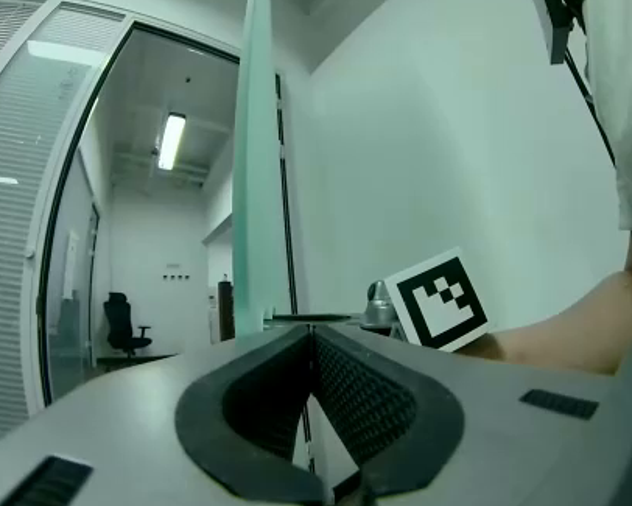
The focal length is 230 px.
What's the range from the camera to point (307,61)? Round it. 54 inches, roughly.
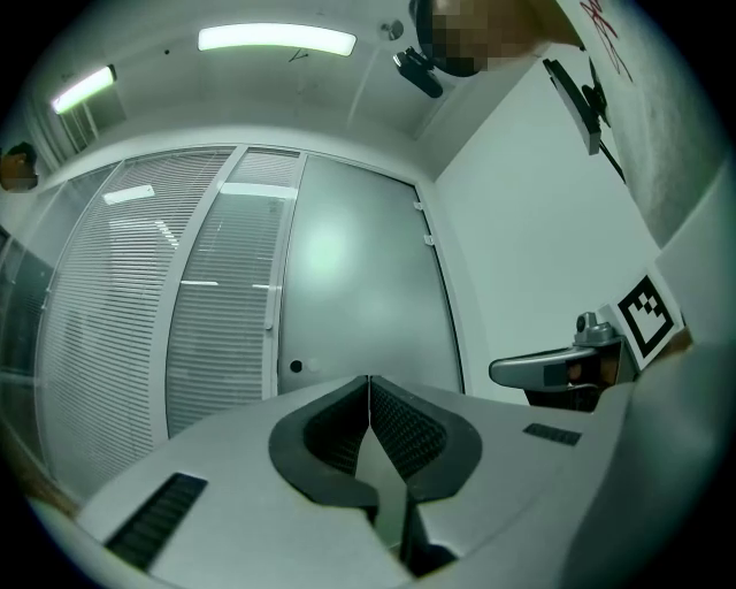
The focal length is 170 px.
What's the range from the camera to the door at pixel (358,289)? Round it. 30 inches, roughly.
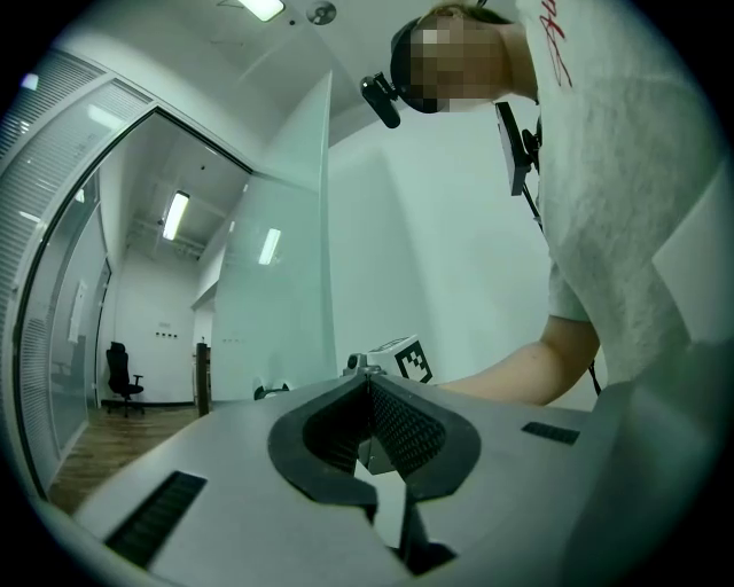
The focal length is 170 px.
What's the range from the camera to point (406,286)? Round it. 25 inches, roughly.
